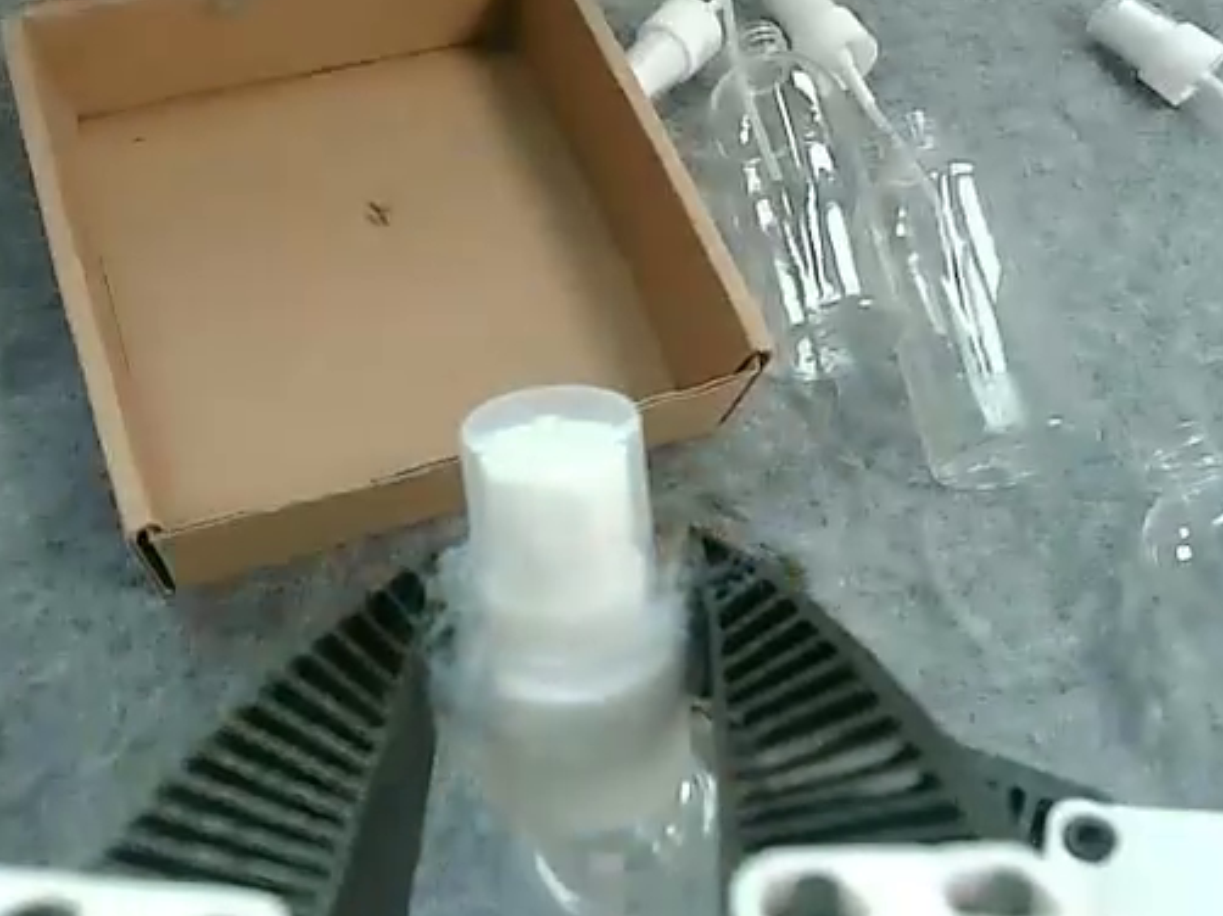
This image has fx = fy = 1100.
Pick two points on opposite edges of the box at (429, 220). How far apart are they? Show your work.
Real size ≈ 15.5 cm
Edges: (65, 303), (683, 163)
Apparent size = √((683 - 65)² + (303 - 163)²) = 634 px
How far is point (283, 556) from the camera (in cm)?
26.5
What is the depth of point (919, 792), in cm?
8.9
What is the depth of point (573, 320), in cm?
30.5
